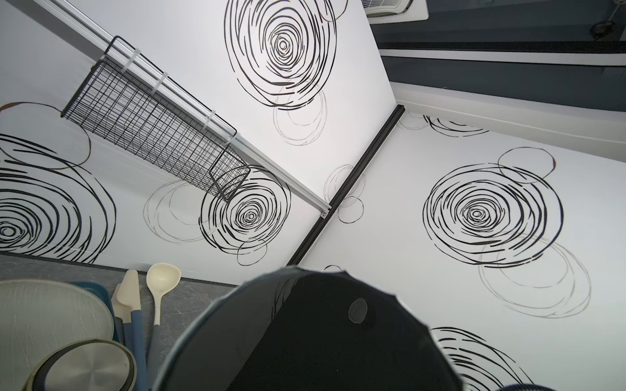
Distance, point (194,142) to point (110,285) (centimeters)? About 35.0 centimeters, straight-line.
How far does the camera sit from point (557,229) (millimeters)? I'd say 559 millimeters.
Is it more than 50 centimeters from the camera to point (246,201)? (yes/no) yes
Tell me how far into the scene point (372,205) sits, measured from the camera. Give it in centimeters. 87.5 centimeters or so.
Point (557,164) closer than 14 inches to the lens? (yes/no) no
